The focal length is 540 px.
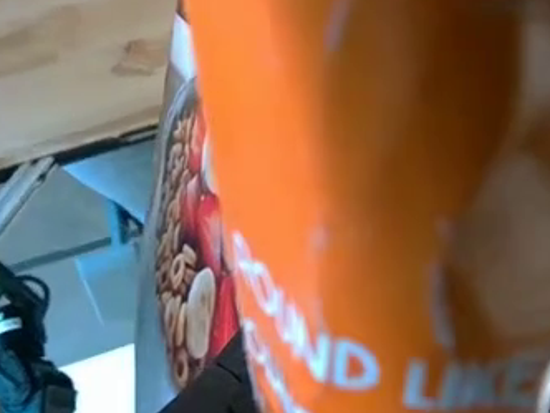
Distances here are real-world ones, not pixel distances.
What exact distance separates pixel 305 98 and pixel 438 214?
0.016 metres

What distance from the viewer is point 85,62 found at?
1.262 feet

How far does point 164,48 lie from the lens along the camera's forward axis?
40.3 cm

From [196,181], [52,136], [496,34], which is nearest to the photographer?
[496,34]

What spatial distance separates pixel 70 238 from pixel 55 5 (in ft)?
6.510

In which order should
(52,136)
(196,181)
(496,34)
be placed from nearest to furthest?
(496,34)
(196,181)
(52,136)

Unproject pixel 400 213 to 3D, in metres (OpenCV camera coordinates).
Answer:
(0.011, 0.001, 0.050)

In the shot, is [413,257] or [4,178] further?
[4,178]

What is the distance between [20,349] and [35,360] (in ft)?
0.072

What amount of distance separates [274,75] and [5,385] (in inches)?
25.75

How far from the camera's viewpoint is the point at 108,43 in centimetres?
38.0

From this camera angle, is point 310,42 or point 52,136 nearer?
point 310,42

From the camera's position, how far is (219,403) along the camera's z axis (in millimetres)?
62

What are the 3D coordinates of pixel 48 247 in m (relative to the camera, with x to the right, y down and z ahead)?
(-0.940, 0.172, 2.171)

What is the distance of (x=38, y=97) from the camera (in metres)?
0.394

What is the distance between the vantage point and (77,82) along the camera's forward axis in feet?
1.300

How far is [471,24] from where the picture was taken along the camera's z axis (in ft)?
0.152

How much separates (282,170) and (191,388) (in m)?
0.031

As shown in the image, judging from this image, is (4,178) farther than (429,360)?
Yes

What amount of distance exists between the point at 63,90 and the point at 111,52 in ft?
0.161

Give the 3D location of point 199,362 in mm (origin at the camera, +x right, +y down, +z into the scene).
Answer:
(-18, 37, 124)

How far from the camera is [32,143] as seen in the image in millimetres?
432

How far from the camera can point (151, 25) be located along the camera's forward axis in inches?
14.98
